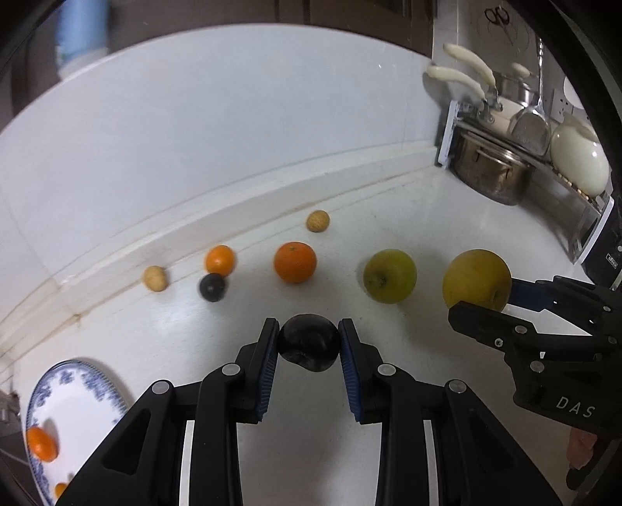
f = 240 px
Work out how far the surface at (x=379, y=309) is from the surface at (x=312, y=81).
That's roughly 26.3 cm.
Which is the closer of the two, the surface at (x=241, y=463) or the surface at (x=111, y=187)?
The closer one is the surface at (x=241, y=463).
What depth would a depth sensor at the camera report for the surface at (x=261, y=119)?
I'd say 22.5 cm.
Tell me how far into the scene the surface at (x=379, y=309) sits, measured from the camera.
21.1 cm, roughly.
How far does the surface at (x=163, y=221) sit from the surface at (x=241, y=463)?
roughly 24.2 cm
Tell me how far it is between the surface at (x=111, y=187) and the surface at (x=180, y=239).
Just about 10.2 cm.
